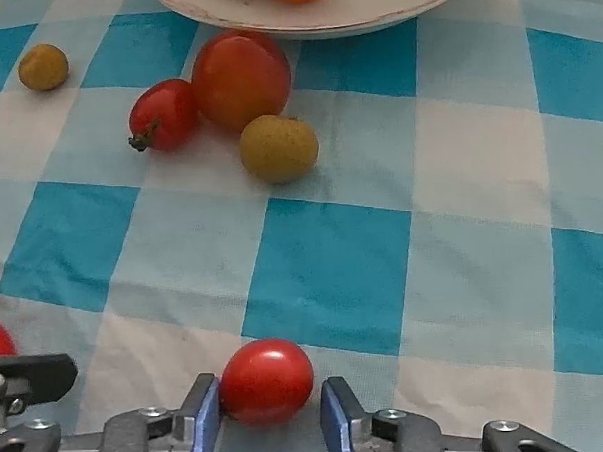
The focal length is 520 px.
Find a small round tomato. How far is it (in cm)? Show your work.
Location: (268, 377)
Edges: (266, 339), (266, 425)
Apparent span = 425 - 339 = 86 px
True span ≈ 2.4 cm
Depth = focal length * true span / apparent span = 520 * 2.4 / 86 = 14.5 cm
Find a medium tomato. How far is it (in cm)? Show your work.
Location: (241, 73)
Edges: (196, 100), (284, 55)
Apparent span = sqrt((284 - 196)^2 + (100 - 55)^2) = 99 px
True span ≈ 4.0 cm
Depth = focal length * true span / apparent span = 520 * 4.0 / 99 = 21.0 cm
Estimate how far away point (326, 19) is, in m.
0.23
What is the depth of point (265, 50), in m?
0.19
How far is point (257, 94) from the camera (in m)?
0.19
